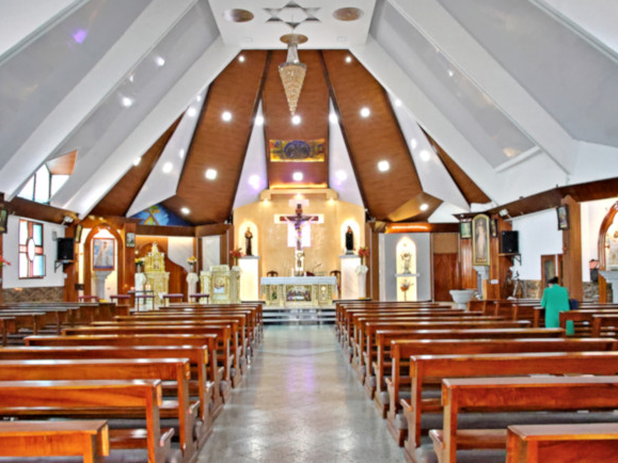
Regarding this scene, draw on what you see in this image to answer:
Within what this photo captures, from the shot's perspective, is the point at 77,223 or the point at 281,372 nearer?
the point at 281,372

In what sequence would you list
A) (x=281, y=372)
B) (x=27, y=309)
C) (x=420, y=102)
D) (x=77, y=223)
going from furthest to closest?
1. (x=77, y=223)
2. (x=420, y=102)
3. (x=27, y=309)
4. (x=281, y=372)

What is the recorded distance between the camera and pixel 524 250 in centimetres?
1414

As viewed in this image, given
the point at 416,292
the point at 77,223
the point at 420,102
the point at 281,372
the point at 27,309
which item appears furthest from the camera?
the point at 416,292

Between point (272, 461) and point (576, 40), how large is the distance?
277 inches

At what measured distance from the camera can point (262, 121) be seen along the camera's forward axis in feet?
56.4

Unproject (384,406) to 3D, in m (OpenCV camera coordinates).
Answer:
(0.62, 1.44, 4.63)

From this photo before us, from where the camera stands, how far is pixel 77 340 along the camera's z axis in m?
4.66

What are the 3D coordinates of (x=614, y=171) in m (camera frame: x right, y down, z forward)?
(5.37, -1.06, 10.07)

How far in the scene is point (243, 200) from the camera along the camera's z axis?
18897mm

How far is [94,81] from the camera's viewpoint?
9678 millimetres

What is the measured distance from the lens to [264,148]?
18.1 meters

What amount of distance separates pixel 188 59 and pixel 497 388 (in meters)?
11.1

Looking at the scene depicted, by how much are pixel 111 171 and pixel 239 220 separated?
5533 millimetres

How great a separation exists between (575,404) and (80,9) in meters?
8.06

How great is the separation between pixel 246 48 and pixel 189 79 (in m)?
1.48

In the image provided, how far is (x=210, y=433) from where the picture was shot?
4.21 m

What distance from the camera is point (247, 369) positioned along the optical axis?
719 centimetres

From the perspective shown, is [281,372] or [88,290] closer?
[281,372]

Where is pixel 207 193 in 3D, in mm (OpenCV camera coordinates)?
(-3269, -1220, 18124)

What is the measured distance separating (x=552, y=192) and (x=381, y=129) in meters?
5.61

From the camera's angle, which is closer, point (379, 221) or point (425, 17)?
point (425, 17)

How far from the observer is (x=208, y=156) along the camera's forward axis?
673 inches
